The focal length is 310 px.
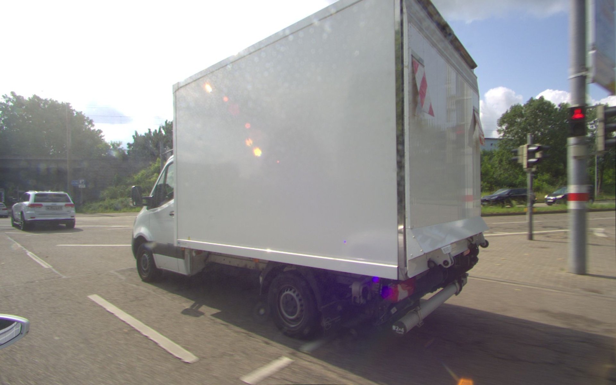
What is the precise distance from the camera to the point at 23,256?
341 inches

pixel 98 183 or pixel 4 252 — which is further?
pixel 98 183

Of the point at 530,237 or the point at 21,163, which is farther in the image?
the point at 21,163

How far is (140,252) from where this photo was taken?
5.49m

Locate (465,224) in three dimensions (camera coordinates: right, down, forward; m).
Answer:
(2.10, 0.34, 4.20)

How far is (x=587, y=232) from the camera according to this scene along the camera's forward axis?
13479 mm

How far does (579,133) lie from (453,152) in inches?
155

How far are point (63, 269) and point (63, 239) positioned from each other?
19.5ft

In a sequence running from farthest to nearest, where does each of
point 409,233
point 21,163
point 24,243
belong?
1. point 21,163
2. point 24,243
3. point 409,233

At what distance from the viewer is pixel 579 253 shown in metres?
8.90

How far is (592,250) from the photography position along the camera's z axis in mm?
9431

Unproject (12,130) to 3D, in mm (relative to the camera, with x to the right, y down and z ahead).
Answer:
(-64105, -14125, 68343)

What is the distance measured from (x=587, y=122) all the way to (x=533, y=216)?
17.7 m

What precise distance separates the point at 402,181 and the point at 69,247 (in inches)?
446

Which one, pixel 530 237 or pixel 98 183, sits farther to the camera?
pixel 98 183

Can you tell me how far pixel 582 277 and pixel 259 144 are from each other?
6908 millimetres

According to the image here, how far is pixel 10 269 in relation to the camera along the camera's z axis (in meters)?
7.16

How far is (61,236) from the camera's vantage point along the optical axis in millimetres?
12802

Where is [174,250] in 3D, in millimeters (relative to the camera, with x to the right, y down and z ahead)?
(-1879, 697, 4427)

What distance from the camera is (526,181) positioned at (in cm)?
4798

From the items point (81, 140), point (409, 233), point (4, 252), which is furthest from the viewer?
point (81, 140)

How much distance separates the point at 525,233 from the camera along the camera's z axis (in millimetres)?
13194

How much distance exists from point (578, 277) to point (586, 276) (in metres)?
0.15
